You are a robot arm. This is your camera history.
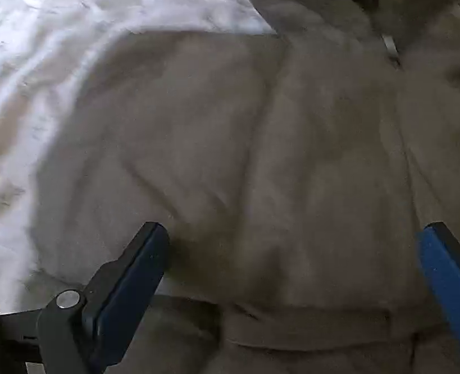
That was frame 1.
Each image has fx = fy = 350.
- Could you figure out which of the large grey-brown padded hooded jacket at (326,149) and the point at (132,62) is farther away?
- the point at (132,62)
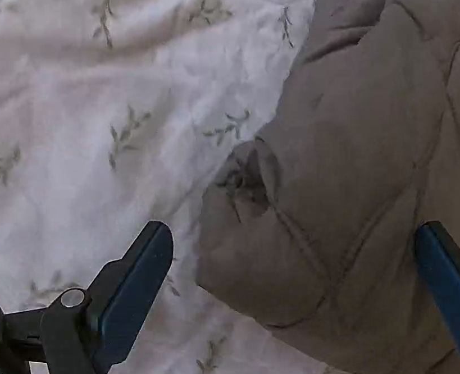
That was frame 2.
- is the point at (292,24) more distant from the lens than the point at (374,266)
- yes
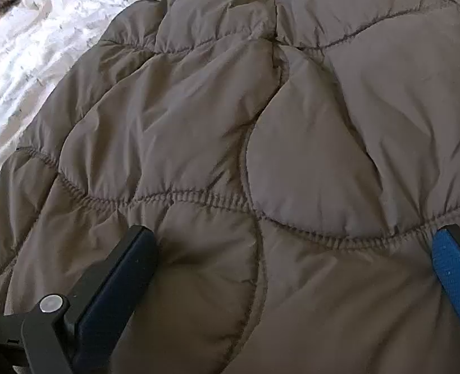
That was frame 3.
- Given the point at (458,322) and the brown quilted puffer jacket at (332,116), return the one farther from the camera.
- the brown quilted puffer jacket at (332,116)
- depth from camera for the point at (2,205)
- 13.7 centimeters
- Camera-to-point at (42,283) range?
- 11.3 centimeters
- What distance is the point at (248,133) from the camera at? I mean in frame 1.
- 15.2 centimeters
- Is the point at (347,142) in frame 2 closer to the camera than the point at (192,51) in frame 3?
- yes
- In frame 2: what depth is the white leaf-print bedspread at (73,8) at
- 11.5 centimeters
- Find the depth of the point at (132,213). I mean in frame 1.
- 13.7 centimeters
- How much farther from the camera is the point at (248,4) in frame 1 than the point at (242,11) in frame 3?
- 18.9 centimeters
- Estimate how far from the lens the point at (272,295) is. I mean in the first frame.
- 12.6 centimeters
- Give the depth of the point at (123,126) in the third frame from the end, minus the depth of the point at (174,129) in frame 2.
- 2.3 centimeters
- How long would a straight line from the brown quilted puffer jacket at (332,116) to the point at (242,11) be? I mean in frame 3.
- 9.2 centimeters
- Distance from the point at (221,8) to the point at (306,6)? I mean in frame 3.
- 4.9 centimeters
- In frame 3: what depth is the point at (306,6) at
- 15.8 centimeters
